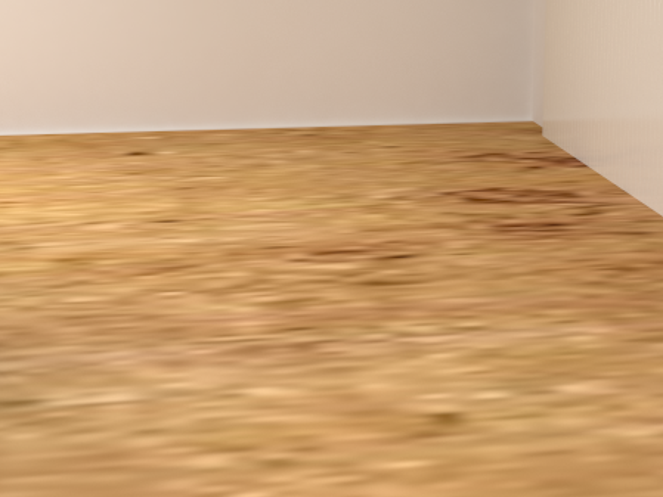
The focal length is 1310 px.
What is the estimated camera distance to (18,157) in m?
6.57

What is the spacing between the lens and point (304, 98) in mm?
7309

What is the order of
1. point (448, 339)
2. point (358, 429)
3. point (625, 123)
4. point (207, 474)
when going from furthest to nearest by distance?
point (625, 123) → point (448, 339) → point (358, 429) → point (207, 474)

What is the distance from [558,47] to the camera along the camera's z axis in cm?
668

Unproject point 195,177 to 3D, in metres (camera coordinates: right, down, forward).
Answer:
(-0.63, -0.33, 6.12)

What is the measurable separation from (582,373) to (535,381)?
0.49 feet

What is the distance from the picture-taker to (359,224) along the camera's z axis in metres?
5.30

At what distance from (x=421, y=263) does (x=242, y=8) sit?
284cm

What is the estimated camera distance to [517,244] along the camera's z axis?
5.01 meters

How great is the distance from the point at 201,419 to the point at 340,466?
1.50 ft

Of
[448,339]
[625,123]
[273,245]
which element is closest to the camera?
[448,339]

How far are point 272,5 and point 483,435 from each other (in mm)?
4263

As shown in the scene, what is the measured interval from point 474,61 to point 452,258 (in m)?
2.80

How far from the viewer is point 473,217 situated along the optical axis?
213 inches

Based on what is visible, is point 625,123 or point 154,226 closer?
point 154,226

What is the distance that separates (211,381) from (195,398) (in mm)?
128

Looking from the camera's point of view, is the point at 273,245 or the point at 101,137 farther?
the point at 101,137

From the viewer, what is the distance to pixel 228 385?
369 centimetres

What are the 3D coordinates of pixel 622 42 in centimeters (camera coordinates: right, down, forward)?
(131, -92, 574)

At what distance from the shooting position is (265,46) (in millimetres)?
7201

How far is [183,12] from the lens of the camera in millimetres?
7093

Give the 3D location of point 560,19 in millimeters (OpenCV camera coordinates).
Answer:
(1184, -1179, 6624)
